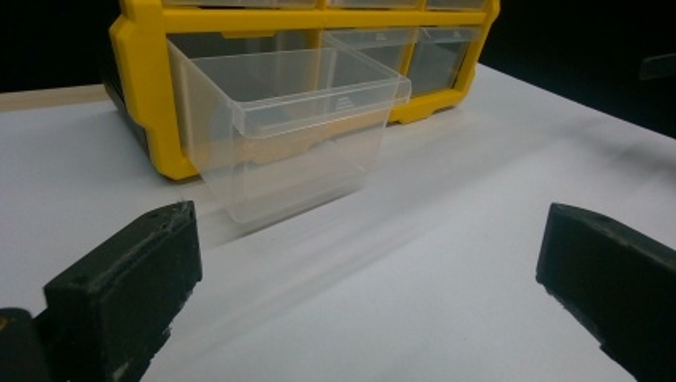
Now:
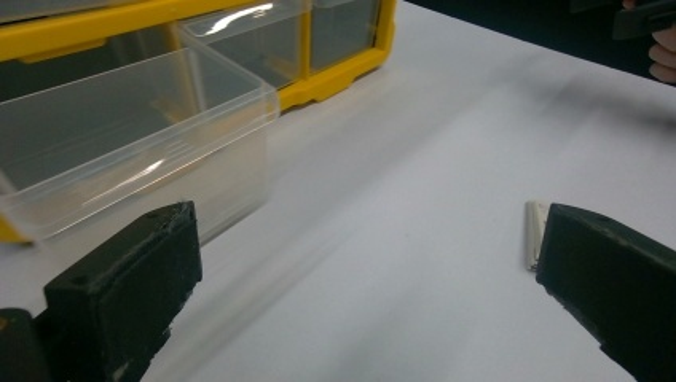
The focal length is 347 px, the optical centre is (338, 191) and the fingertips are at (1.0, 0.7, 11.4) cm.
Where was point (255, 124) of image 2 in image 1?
[384, 105]
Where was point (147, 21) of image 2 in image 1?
[304, 24]
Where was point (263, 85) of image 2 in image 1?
[399, 76]
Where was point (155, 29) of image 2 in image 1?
[306, 32]
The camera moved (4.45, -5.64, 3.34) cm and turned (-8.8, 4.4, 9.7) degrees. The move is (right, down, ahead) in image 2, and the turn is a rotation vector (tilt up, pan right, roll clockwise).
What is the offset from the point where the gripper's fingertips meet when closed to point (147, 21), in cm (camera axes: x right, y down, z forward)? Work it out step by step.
Match in image 1: (304, 24)
Lens distortion: small
With the camera's turn undone = (304, 24) rotated by (8.8, -4.4, -9.7) degrees = (237, -39)
Shift in x = 237 − 147 = 90 px
Pixels from centre = 237 − 338 = -101 px
Depth = (focal length × move right − pixels from centre × move ahead) ÷ shift = (347 × 4.45 − (-101) × 3.34) ÷ 90 = (1544.15 − (-337.34)) ÷ 90 = 1881.49 ÷ 90 = 20.9 cm
Right of the camera ≈ -11.6 cm
Down from the camera ≈ -10.4 cm
From the fingertips = (right, down, depth) − fingertips = (-11.6, -10.4, 20.9) − (1.0, 0.7, 11.4) = (-12.6, -11.1, 9.5) cm
If I closed now, would that point be between the fingertips? no
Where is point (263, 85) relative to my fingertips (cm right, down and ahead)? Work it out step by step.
Match in image 1: (399, 76)
Lens distortion: small
With the camera's turn undone = (399, 76) rotated by (8.8, -4.4, -9.7) degrees = (349, 8)
Shift in x = 349 − 263 = 86 px
Pixels from centre = 349 − 338 = 11 px
Depth = (focal length × move right − pixels from centre × move ahead) ÷ shift = (347 × 4.45 − 11 × 3.34) ÷ 86 = (1544.15 − 36.74) ÷ 86 = 1507.41 ÷ 86 = 17.5 cm
Right of the camera = (x − centre x) × depth ÷ focal length = (263 − 338) × 17.5 ÷ 347 = -3.8 cm
Down from the camera = (y − centre y) × depth ÷ focal length = (85 − 191) × 17.5 ÷ 347 = -5.3 cm
From the fingertips = (right, down, depth) − fingertips = (-3.8, -5.3, 17.5) − (1.0, 0.7, 11.4) = (-4.8, -6.0, 6.1) cm
If I closed now, would that point be between the fingertips? no
